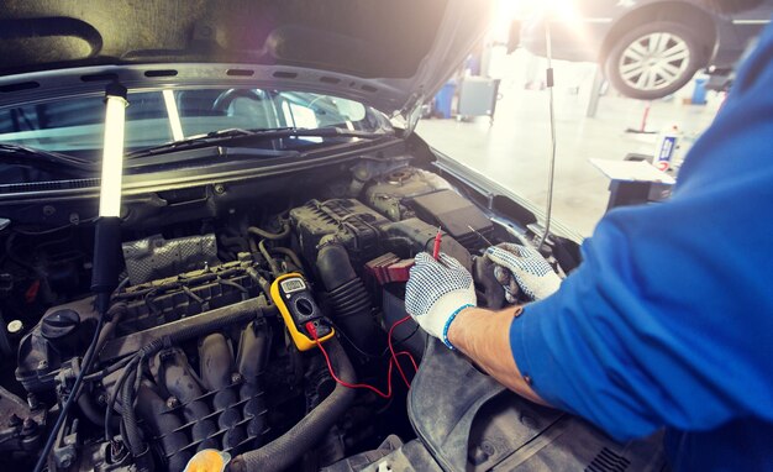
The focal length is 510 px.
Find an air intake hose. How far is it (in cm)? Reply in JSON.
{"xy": [348, 299], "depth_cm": 90.7}
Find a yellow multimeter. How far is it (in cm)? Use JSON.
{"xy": [299, 310], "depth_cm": 81.7}
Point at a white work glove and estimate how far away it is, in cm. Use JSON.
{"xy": [438, 293], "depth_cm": 75.2}
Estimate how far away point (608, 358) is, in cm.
46.9
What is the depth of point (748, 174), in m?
0.425
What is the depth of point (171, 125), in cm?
109.6
